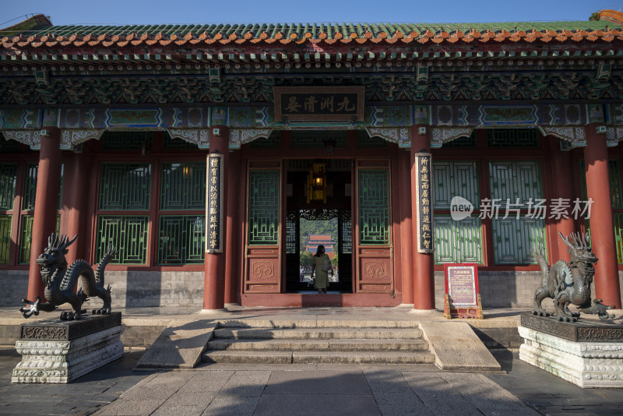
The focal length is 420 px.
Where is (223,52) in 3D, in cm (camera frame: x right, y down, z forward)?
(-152, -268, 716)

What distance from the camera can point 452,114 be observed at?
27.7 ft

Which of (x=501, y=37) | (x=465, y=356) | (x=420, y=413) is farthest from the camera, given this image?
(x=501, y=37)

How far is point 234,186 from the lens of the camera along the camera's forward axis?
9.38 m

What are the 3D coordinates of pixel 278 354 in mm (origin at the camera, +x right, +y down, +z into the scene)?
(-475, 2106, 5965)

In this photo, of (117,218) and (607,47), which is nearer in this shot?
(607,47)

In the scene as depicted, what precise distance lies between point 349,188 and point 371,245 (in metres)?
5.58

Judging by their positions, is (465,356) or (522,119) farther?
(522,119)

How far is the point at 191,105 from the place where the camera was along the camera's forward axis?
8.47 m

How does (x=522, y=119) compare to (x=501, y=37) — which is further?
(x=522, y=119)

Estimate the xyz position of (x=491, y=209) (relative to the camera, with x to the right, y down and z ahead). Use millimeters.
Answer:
(4112, 27, 9523)

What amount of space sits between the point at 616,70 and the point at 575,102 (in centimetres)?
83

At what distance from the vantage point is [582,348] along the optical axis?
509cm

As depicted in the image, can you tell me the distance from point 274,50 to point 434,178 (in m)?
4.74

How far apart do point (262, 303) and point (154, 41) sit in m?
5.62

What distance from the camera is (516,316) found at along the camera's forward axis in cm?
739

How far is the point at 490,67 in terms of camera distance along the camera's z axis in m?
7.60

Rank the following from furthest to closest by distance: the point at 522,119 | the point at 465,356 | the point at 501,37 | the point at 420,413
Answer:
the point at 522,119 > the point at 501,37 > the point at 465,356 > the point at 420,413

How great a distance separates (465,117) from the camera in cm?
843

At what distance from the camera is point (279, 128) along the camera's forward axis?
8.57 metres

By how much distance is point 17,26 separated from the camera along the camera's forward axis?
32.3ft

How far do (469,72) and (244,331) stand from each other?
20.1 feet

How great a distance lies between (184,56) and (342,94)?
299cm
